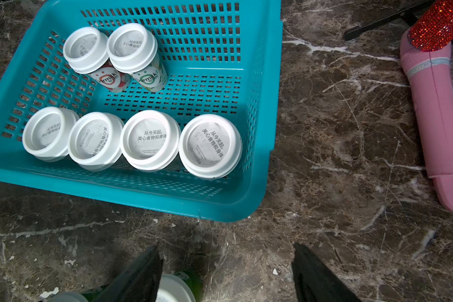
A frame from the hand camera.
Operator: In the camera view, which side of the yogurt cup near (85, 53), left or right, faces away from the gripper?
Robot: Left.
Operator: Placing cropped thumbnails of the yogurt cup and the pink microphone side by side in their original left-to-right order, which would be at the right end, the pink microphone or the yogurt cup?
Robot: The pink microphone.
Operator: Which side of the pink microphone is its near side to the gripper, right or left, as the camera sees it?
Robot: Left.
